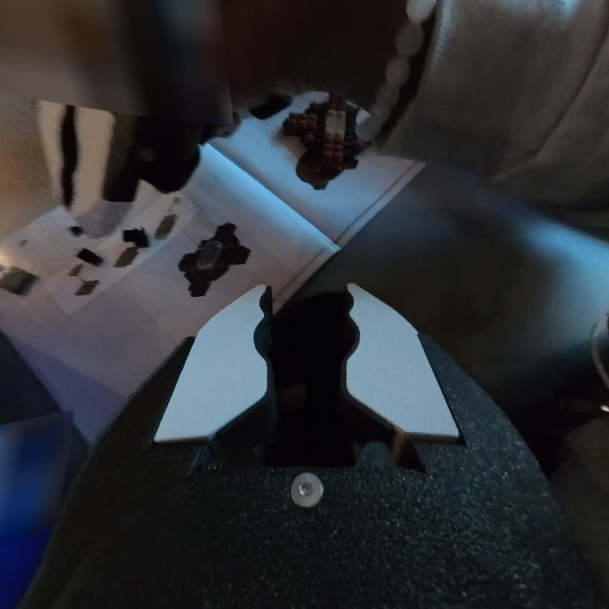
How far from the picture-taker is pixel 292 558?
0.042 meters

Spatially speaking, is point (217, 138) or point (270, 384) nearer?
point (270, 384)

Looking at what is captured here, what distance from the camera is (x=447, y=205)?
214 mm

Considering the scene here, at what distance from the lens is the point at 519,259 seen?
0.654 ft

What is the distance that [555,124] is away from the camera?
128mm

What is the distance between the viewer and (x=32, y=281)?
0.600ft

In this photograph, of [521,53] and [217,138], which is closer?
[521,53]

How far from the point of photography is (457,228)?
207 mm

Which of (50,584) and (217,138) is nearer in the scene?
(50,584)

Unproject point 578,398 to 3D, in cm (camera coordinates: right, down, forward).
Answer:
(17.5, 6.0, 16.7)

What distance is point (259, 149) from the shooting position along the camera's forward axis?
227 millimetres

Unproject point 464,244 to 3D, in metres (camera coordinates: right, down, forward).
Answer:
(0.123, -0.046, 0.202)

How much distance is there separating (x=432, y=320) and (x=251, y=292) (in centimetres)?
12.9

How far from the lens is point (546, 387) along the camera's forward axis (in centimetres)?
16.9

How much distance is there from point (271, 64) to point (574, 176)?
17.1 centimetres

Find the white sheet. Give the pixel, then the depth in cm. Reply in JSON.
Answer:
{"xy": [149, 319], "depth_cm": 17.7}

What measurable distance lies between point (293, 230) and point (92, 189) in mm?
118

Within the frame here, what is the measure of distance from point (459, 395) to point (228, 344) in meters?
0.071
